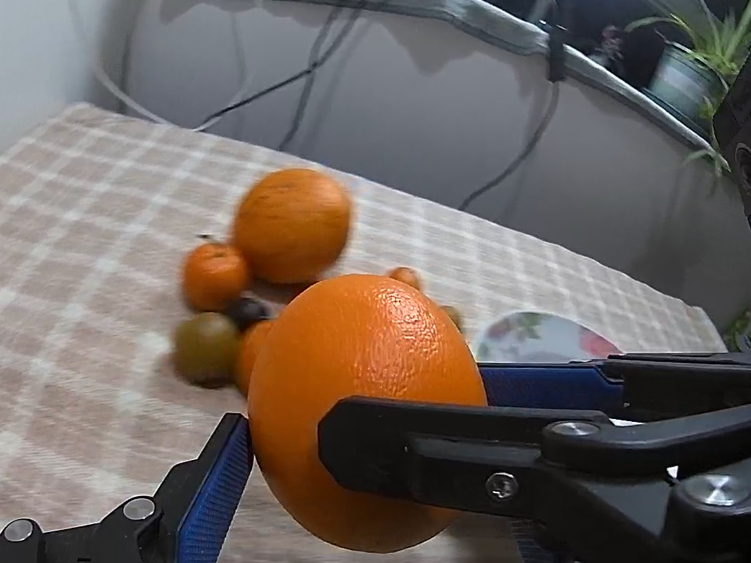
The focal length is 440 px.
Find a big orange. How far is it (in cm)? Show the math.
Location: (292, 221)
Endpoints: (232, 226), (350, 226)
Size in the image = 350 - 232 = 118 px
Physical size ~ 6.7 cm
Depth = focal length * physical size / size in the image = 440 * 6.7 / 118 = 25.0 cm
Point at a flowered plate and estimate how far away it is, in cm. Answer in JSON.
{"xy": [524, 335], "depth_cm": 26.6}
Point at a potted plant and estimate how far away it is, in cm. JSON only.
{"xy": [693, 78], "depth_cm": 46.7}
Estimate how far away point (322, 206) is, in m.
0.238
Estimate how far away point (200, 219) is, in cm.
27.9
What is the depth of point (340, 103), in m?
0.491
